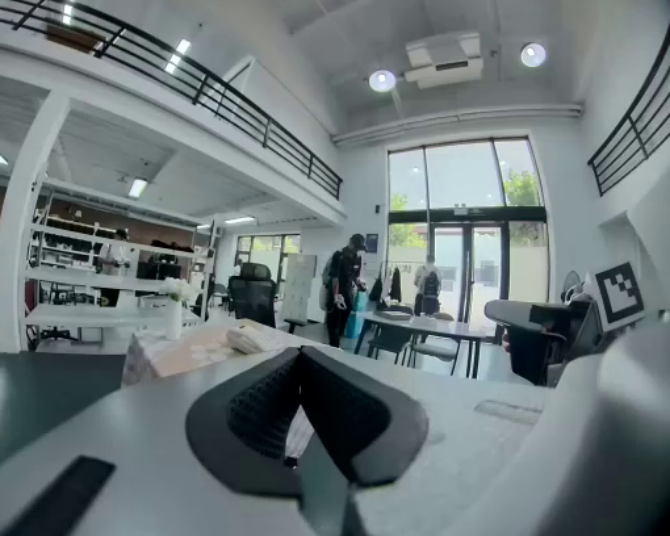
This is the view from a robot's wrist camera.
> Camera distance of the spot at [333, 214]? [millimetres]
4332
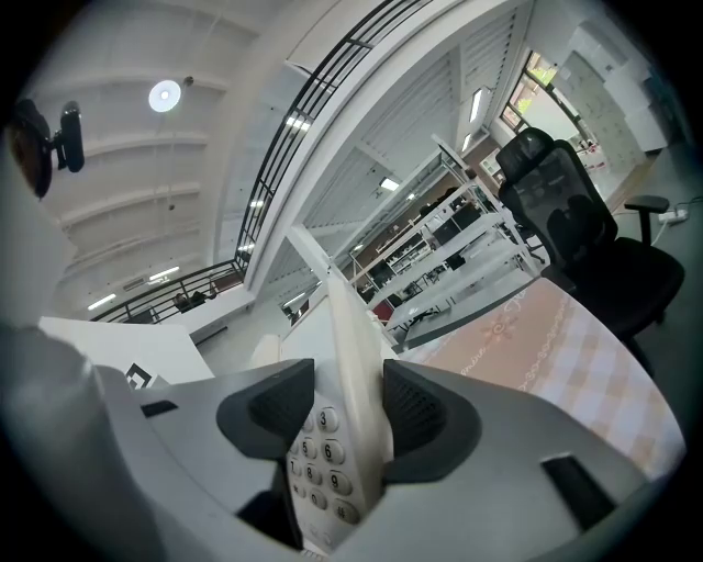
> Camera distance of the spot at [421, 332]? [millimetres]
2192
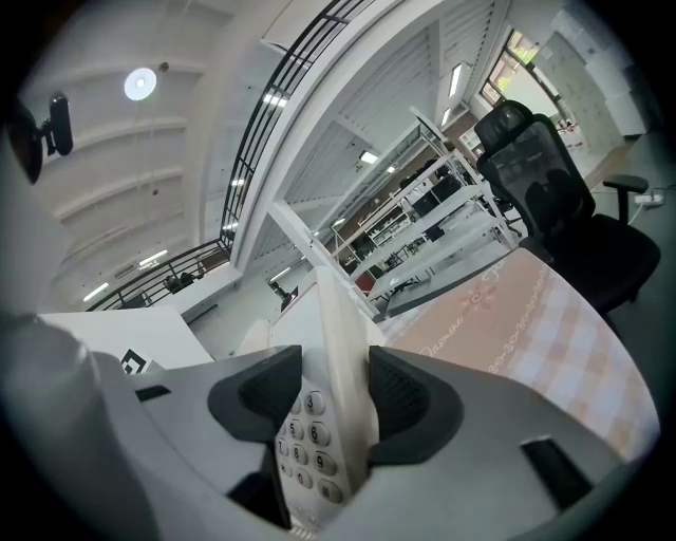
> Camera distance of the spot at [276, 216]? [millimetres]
2274
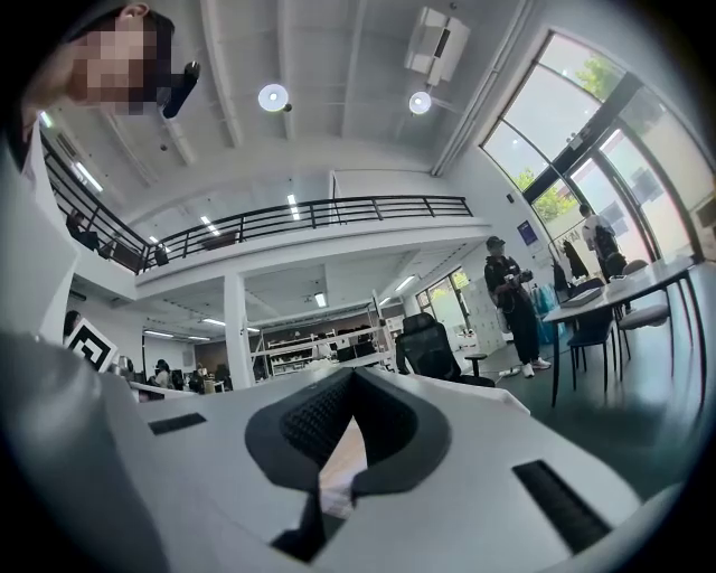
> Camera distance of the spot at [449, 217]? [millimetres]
3043
